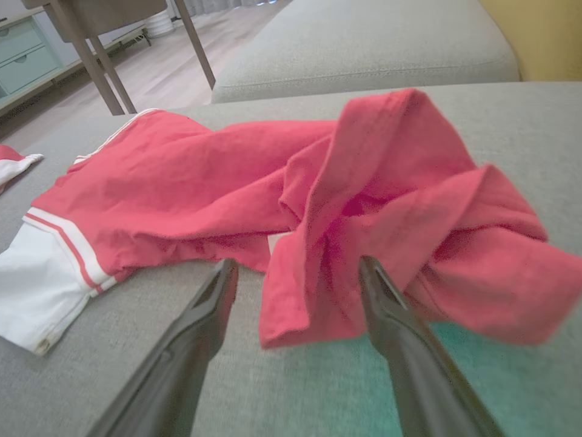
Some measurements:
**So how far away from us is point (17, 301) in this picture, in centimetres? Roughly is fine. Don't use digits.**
Twenty-one centimetres.

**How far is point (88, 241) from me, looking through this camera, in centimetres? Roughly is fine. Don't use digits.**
Twenty-one centimetres.

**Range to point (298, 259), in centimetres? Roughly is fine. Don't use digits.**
Eleven centimetres.

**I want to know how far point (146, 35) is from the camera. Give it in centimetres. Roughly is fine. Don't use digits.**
Two hundred ninety-three centimetres.

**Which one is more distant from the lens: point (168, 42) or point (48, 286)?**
Point (168, 42).

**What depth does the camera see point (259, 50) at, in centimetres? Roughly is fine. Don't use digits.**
Sixty-four centimetres.

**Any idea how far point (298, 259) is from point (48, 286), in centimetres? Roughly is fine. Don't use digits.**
Twenty centimetres.

